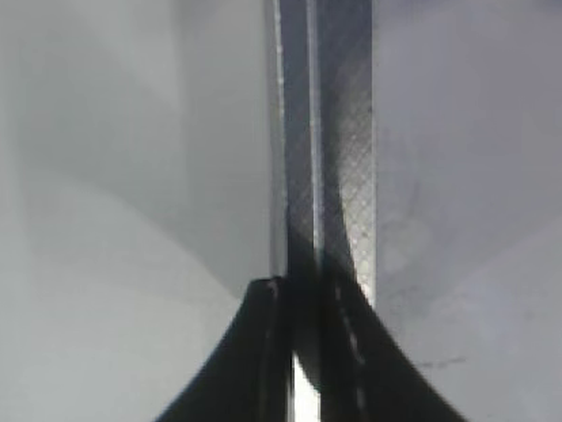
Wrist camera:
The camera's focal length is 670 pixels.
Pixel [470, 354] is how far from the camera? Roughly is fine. 5 in
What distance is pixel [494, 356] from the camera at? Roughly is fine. 5 in
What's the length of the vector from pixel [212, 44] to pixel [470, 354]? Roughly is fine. 3 in
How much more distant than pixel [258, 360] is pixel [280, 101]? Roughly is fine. 1 in
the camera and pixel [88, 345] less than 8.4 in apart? yes
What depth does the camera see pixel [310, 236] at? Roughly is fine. 5 in
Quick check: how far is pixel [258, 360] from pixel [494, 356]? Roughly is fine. 3 in
